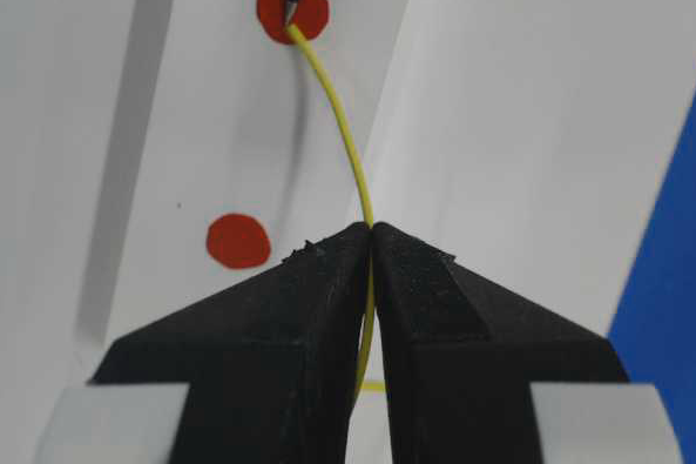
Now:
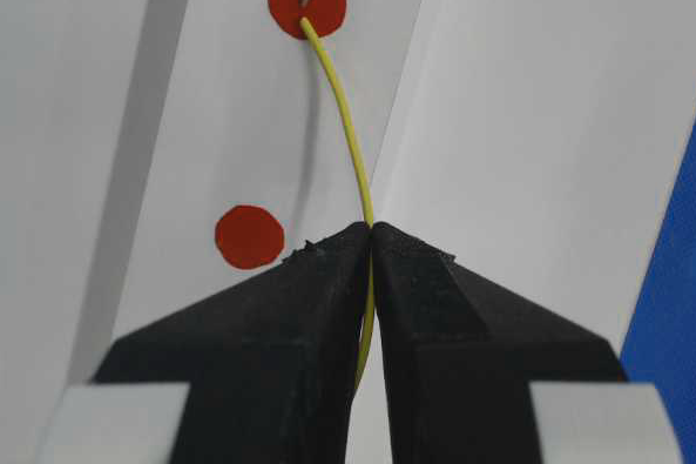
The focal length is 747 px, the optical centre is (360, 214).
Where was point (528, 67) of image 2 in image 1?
out of view
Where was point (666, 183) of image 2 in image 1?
out of view
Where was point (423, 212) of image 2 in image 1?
[467, 4]
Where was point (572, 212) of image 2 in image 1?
[620, 8]
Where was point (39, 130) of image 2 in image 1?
out of view
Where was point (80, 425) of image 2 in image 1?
on the gripper
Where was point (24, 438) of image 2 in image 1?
[59, 237]
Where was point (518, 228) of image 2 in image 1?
[564, 24]
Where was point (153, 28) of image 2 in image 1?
out of view
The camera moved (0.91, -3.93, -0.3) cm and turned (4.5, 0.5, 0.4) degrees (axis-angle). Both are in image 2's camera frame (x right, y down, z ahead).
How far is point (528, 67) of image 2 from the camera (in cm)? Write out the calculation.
In image 1: out of view, so can't triangulate
Depth by eye: about 20.1 cm
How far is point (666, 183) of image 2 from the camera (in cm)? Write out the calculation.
In image 1: out of view, so can't triangulate
Depth by eye: about 21.0 cm
